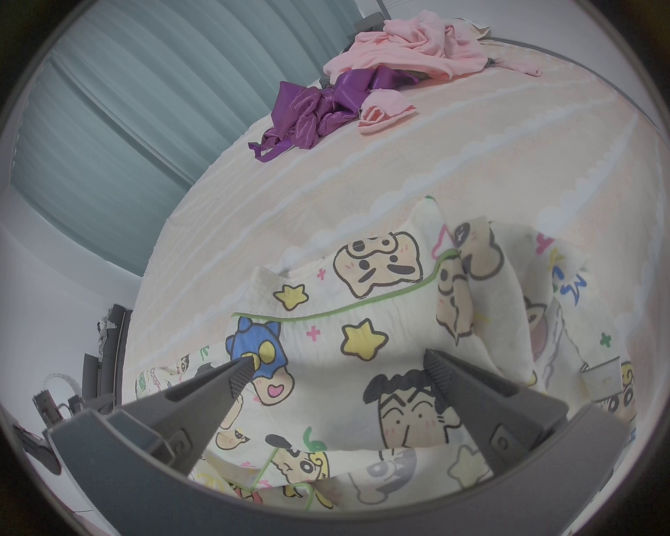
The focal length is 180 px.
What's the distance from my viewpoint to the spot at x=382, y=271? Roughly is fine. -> Relative to the camera, the spot at x=382, y=271 sits at a depth of 4 in.
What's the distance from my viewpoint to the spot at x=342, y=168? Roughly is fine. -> Relative to the camera, the spot at x=342, y=168 sits at a depth of 7 in.
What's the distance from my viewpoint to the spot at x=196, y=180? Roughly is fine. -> Relative to the camera, the spot at x=196, y=180 sits at a depth of 44 in.
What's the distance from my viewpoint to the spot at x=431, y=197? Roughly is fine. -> Relative to the camera, the spot at x=431, y=197 sits at a depth of 4 in.
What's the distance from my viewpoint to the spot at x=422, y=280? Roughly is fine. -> Relative to the camera, the spot at x=422, y=280 sits at a depth of 3 in.
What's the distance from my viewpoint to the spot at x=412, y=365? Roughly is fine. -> Relative to the camera, the spot at x=412, y=365 sits at a depth of 3 in.
